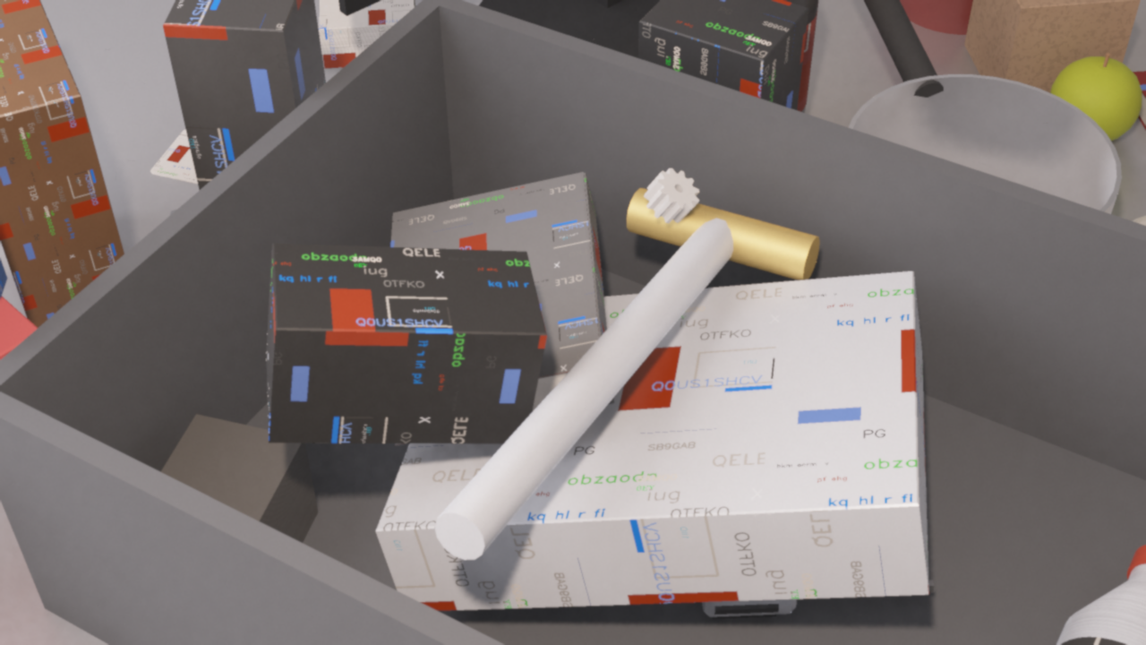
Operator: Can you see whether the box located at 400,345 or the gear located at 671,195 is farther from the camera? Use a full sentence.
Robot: Between the box located at 400,345 and the gear located at 671,195, the more distant from the lens is the gear.
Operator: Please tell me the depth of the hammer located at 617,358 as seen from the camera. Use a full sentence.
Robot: Looking through the camera, the hammer located at 617,358 is about 31.0 inches away.
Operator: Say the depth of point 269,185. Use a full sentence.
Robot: Point 269,185 lies at roughly 34.8 inches from the camera.
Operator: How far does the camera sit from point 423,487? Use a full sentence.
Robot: Point 423,487 appears at a camera distance of 31.8 inches.
